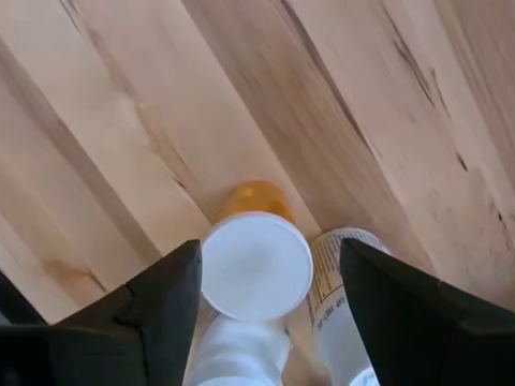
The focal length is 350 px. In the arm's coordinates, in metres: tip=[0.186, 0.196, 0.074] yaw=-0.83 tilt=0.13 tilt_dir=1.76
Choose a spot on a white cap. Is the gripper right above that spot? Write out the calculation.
White cap: pixel (256, 263)
Going straight down, the gripper lands at: (277, 233)
Offset right in the picture ≈ -0.007 m
Offset up in the picture ≈ -0.011 m
Picture right, in the arm's axes = (cos(yaw), sin(yaw)) = (cos(-0.83), sin(-0.83)) = (0.675, -0.738)
Picture up, in the arm's axes = (-sin(yaw), cos(yaw)) = (0.738, 0.675)
Move = offset right × picture right + offset up × picture up = -0.007 × (0.675, -0.738) + (-0.011) × (0.738, 0.675) = (-0.013, -0.002) m
New position = tip + move = (0.186, 0.196) + (-0.013, -0.002) = (0.173, 0.194) m
Length of the move = √((-0.013)² + (-0.002)²) = 0.013 m
Lined up (within 0.02 m)? 0.013 < 0.02, so yes
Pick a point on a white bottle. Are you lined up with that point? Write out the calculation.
White bottle: pixel (336, 328)
Going straight down, the gripper lands at: (277, 233)
Offset right in the picture ≈ 0.025 m
Offset up in the picture ≈ -0.043 m
Picture right, in the arm's axes = (cos(yaw), sin(yaw)) = (cos(-0.83), sin(-0.83)) = (0.675, -0.738)
Picture up, in the arm's axes = (-sin(yaw), cos(yaw)) = (0.738, 0.675)
Move = offset right × picture right + offset up × picture up = 0.025 × (0.675, -0.738) + (-0.043) × (0.738, 0.675) = (-0.015, -0.047) m
New position = tip + move = (0.186, 0.196) + (-0.015, -0.047) = (0.171, 0.149) m
Length of the move = √((-0.015)² + (-0.047)²) = 0.049 m
Lined up (within 0.02 m)? 0.049 ≥ 0.02, so no
